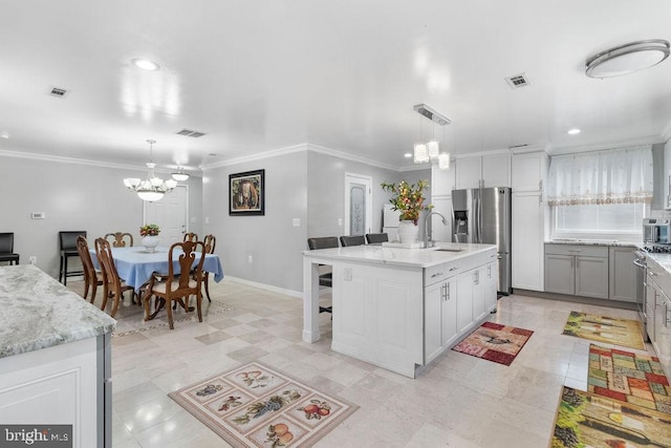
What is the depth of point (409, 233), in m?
3.639
